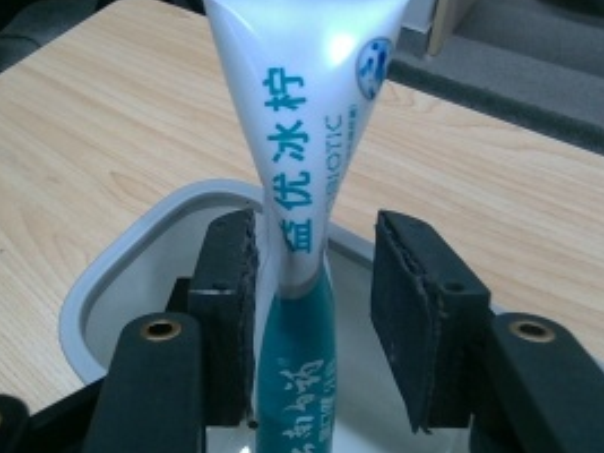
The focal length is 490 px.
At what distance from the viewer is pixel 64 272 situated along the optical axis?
269mm

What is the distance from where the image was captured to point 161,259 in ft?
0.53

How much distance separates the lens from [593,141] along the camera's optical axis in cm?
118.4

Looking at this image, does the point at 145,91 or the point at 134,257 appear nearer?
the point at 134,257

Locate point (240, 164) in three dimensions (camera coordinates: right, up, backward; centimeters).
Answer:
(-4.0, 4.1, -32.0)

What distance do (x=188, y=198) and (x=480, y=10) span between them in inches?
63.74

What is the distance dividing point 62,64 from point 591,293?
0.40m

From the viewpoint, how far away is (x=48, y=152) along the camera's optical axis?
12.80 inches

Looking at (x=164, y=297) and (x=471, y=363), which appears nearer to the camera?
(x=471, y=363)

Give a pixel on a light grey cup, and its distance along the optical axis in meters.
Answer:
(123, 277), 0.150 meters

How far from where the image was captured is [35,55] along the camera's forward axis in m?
0.39

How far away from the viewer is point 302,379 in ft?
0.36

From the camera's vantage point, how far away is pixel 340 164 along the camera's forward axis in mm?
84

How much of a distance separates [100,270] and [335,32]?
3.97 inches

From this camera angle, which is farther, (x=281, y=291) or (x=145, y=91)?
(x=145, y=91)

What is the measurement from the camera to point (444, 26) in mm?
1352

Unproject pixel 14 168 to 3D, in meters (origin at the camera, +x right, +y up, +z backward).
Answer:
(-0.193, 0.039, -0.316)

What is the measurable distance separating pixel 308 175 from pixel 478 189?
0.25 meters
